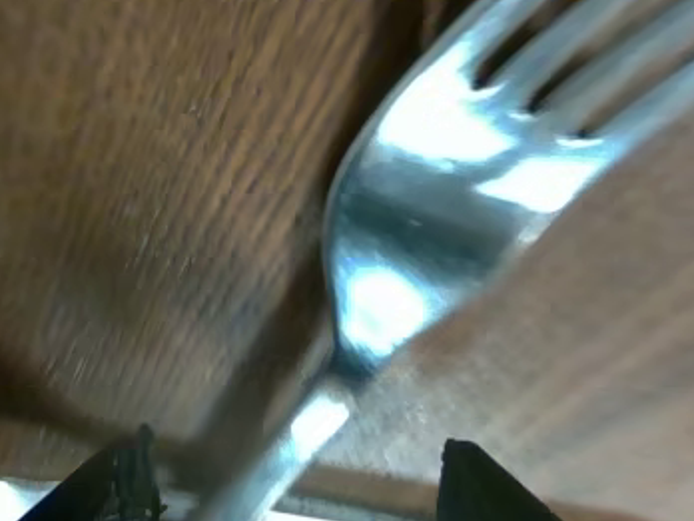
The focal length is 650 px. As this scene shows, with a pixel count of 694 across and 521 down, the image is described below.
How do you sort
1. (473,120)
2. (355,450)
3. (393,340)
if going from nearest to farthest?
(473,120)
(393,340)
(355,450)

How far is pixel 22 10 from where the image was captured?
69mm

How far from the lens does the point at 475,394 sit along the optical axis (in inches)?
4.27

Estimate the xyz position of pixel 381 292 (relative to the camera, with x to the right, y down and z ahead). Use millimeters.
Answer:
(5, 4, 90)

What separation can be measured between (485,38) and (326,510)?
0.09 metres

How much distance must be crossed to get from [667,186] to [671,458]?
0.06 meters

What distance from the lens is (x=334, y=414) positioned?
0.11 m

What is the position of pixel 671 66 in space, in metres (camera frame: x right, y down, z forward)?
(0.036, -0.022, 0.075)

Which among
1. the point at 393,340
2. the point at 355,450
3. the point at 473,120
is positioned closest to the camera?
the point at 473,120

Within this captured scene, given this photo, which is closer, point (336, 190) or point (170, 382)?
point (336, 190)

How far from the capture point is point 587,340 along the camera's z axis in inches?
4.00

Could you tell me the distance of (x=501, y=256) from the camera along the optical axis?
0.290 ft

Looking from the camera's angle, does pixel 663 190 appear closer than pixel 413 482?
Yes

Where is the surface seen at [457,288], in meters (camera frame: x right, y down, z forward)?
(0.015, 0.004, 0.091)

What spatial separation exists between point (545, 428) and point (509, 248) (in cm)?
4.1

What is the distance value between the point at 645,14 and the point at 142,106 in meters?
0.06

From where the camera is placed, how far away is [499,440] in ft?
0.38

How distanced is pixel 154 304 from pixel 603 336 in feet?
0.22

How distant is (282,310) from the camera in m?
0.10

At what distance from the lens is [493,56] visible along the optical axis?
0.07 metres

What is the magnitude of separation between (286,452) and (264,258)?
0.04 m

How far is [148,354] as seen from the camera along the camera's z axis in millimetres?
102

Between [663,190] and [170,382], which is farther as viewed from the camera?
[170,382]
